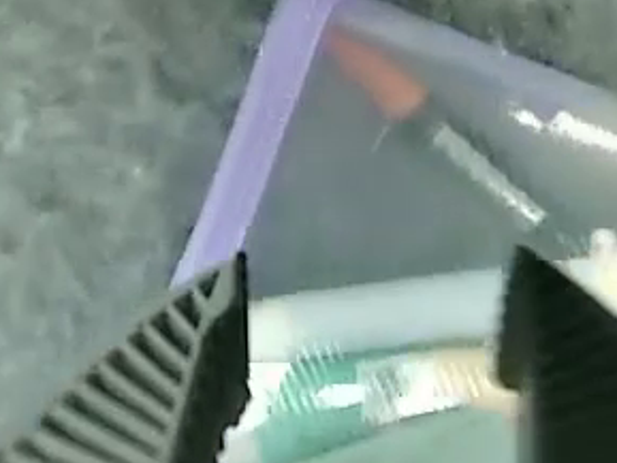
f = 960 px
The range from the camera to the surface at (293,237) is 20.4cm.
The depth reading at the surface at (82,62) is 19.7cm.
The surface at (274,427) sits 20.4cm from the camera.
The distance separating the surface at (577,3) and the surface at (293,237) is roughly 8.0cm.
